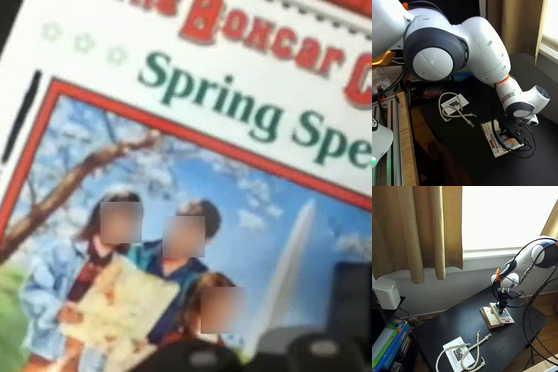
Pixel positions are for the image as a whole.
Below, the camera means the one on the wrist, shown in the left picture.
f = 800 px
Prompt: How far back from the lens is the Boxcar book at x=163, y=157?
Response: 169 millimeters

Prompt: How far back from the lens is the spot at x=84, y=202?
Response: 167 millimeters

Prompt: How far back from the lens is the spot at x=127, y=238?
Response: 165 millimeters

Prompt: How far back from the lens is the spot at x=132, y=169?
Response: 168 millimeters

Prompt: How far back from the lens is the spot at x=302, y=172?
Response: 171 millimeters

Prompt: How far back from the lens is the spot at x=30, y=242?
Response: 165 millimeters

